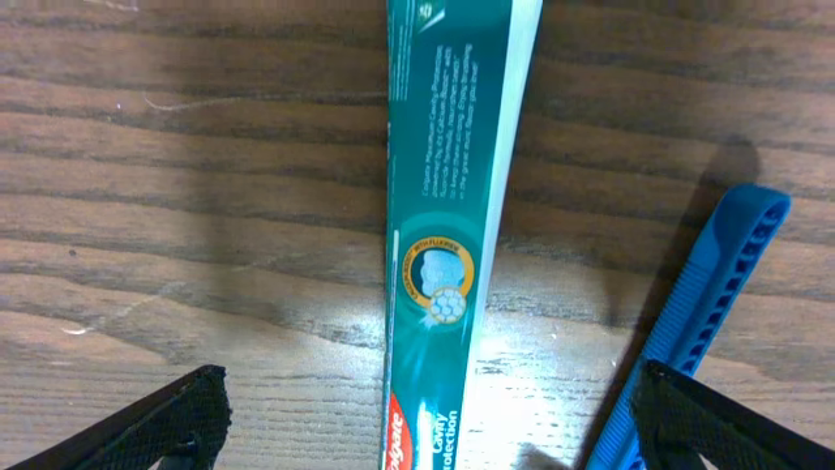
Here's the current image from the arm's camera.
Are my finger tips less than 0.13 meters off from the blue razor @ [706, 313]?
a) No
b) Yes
b

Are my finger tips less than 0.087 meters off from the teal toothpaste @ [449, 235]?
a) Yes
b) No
a

